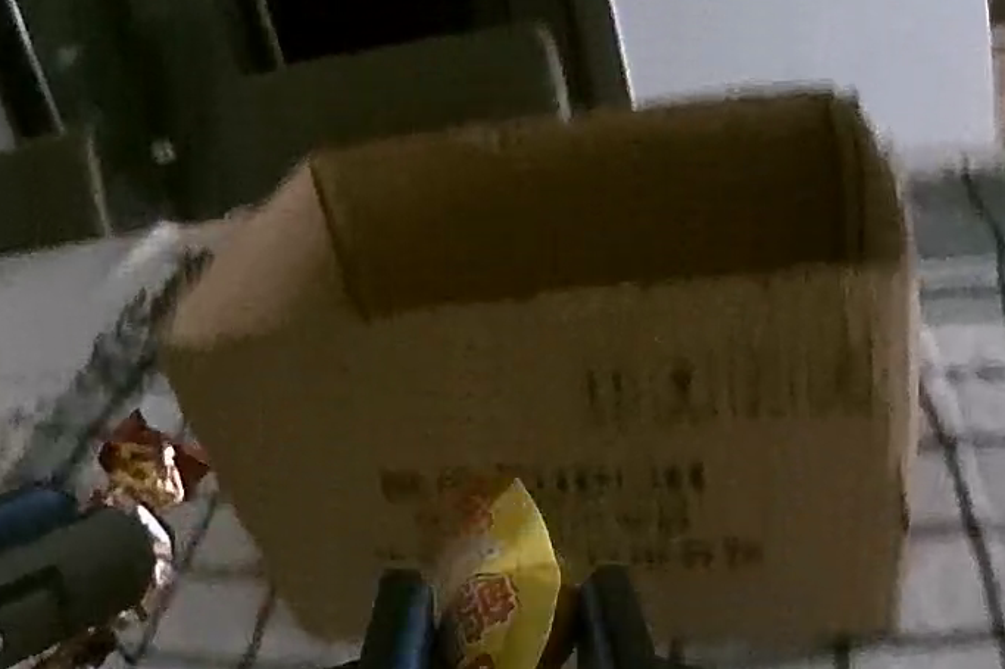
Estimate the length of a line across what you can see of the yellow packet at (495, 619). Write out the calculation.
True span: about 1.4 cm
Opposite edges: (437, 619), (553, 620)
Span in the image = sqrt((553 - 437)^2 + (620 - 619)^2) = 116 px
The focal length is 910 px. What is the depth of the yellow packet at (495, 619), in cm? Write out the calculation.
Depth = focal length * true span / span in the image = 910 * 1.4 / 116 = 11.0 cm
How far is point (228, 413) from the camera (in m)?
0.281
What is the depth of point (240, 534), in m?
0.425
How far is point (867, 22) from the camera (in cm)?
123.9
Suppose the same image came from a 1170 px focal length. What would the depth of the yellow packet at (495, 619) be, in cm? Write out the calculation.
Depth = focal length * true span / span in the image = 1170 * 1.4 / 116 = 14.1 cm
